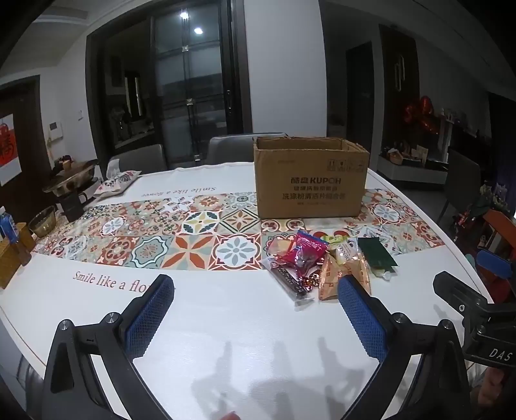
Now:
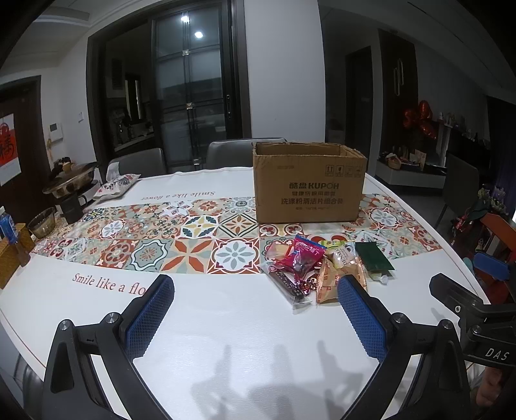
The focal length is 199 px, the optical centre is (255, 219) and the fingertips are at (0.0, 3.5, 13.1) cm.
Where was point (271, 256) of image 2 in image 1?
[273, 251]
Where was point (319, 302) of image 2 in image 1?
[321, 298]
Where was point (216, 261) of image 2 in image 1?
[217, 257]
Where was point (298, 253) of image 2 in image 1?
[300, 249]
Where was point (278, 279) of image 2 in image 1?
[280, 275]
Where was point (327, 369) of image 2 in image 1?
[328, 366]
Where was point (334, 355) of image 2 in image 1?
[335, 351]
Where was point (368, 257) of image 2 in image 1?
[371, 253]
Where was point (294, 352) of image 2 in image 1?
[295, 349]
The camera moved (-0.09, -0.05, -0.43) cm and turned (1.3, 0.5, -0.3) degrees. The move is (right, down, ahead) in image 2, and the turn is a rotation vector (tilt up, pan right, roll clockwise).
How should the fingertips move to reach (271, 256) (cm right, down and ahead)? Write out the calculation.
Match in image 1: (273, 251)
Lens distortion: small
Corrected for the turn = (273, 251) rotated by (-1.3, -0.5, 0.3) degrees = (271, 256)
Shift in x = 271 - 271 = 0 px, too small to triangulate
Depth by eye: about 33.7 cm
Right of the camera = (x - centre x) * depth / focal length = (271 - 255) * 33.7 / 199 = 2.7 cm
Down from the camera = (y - centre y) * depth / focal length = (256 - 219) * 33.7 / 199 = 6.3 cm
Offset = (right, down, depth) - fingertips = (2.7, 6.3, 33.7) - (0.0, 3.5, 13.1) = (2.7, 2.8, 20.6) cm
Is that point where the fingertips would close? no
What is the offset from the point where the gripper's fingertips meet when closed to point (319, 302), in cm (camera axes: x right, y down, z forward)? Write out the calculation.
Match in image 1: (321, 298)
Lens distortion: too large to triangulate
Depth by eye: about 24.9 cm
Right of the camera: about 8.8 cm
Down from the camera: about 11.4 cm
Offset = (right, down, depth) - fingertips = (8.8, 11.4, 24.9) - (0.0, 3.5, 13.1) = (8.8, 7.9, 11.8) cm
Is that point where the fingertips would close? no
